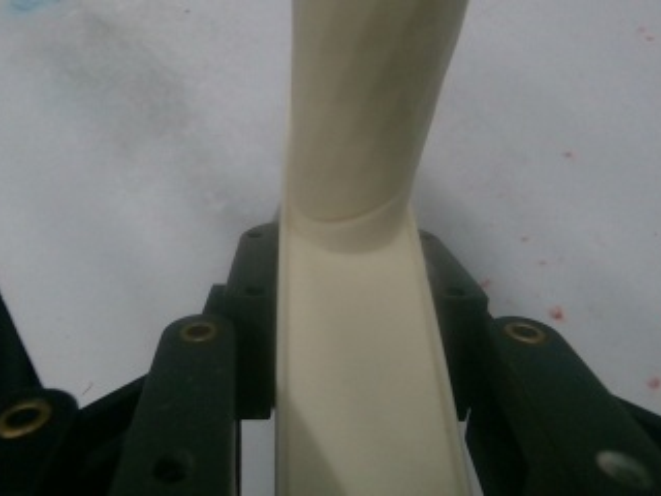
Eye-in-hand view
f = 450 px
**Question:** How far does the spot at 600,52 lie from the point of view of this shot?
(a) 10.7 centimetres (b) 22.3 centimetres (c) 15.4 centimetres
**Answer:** (b)

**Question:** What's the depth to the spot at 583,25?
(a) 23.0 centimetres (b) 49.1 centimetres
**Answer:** (a)

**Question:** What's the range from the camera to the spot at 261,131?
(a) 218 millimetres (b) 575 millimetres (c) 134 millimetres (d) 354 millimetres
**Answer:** (a)

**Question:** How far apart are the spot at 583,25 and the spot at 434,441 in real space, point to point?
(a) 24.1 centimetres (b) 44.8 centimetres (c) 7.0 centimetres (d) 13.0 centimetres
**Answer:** (a)

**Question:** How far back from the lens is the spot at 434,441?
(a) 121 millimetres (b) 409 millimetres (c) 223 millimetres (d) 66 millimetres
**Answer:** (d)

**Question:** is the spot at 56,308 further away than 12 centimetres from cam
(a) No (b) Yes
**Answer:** (b)

